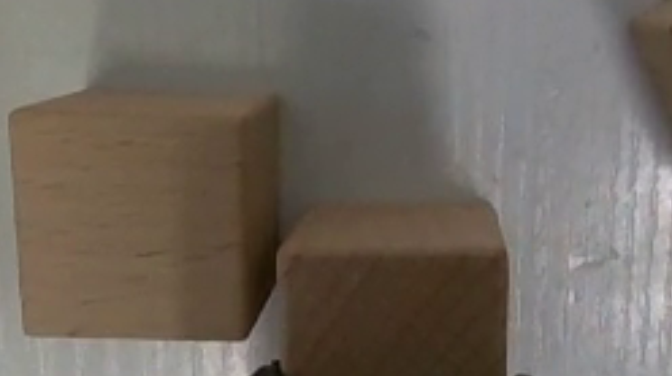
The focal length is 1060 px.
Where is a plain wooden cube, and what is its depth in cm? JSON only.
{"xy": [399, 288], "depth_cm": 13.7}
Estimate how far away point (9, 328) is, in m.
0.168
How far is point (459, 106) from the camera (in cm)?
16.0
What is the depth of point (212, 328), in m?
0.137
